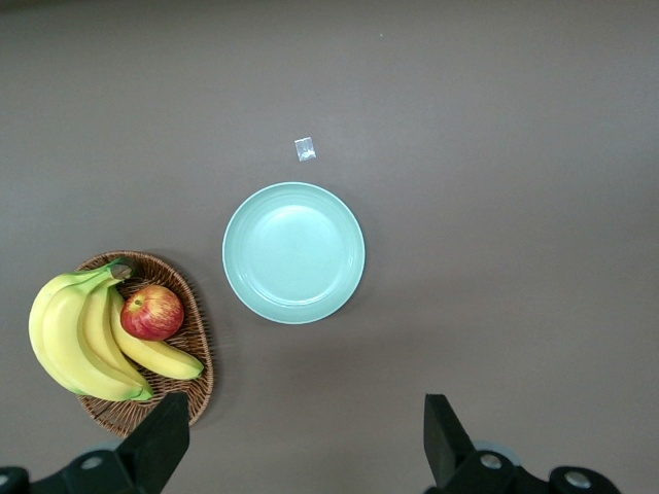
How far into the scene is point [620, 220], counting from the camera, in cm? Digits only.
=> 56.4
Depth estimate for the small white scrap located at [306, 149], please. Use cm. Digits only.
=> 56.2
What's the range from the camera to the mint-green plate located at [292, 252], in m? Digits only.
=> 0.570
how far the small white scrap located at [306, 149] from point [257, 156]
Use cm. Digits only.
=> 6.9
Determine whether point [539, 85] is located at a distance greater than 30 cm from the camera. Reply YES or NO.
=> YES
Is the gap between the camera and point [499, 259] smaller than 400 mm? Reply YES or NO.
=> NO
